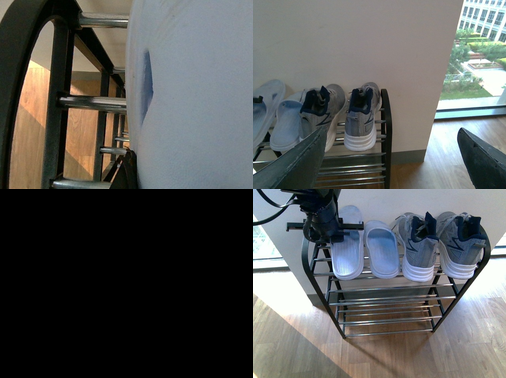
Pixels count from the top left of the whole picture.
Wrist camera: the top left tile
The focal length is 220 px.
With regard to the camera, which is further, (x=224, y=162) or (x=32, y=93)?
(x=32, y=93)

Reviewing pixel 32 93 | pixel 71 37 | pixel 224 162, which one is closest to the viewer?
pixel 224 162

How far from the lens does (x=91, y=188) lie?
144 mm

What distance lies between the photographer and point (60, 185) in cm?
14.2

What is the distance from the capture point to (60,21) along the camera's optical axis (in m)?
0.138

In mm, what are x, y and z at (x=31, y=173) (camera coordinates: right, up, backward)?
(-293, -242, -651)

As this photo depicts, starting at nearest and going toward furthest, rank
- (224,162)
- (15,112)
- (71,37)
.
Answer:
(224,162) < (15,112) < (71,37)

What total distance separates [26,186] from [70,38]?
648 millimetres

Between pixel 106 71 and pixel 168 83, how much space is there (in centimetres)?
21.1

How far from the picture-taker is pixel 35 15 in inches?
3.69

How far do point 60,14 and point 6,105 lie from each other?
2.73 inches

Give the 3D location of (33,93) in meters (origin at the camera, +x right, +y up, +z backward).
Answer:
(-0.290, 0.002, -0.680)

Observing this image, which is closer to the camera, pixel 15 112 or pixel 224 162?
pixel 224 162

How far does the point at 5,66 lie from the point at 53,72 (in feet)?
0.216

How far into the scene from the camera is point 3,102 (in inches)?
3.03

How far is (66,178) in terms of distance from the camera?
14.8cm

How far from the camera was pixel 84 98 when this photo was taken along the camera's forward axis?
151 millimetres

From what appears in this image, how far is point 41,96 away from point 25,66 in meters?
0.636

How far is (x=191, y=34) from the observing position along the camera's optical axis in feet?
0.217

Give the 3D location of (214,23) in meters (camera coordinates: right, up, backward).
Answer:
(0.025, 0.020, -0.064)

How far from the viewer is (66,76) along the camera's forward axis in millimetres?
150

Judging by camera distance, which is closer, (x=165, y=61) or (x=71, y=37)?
(x=165, y=61)
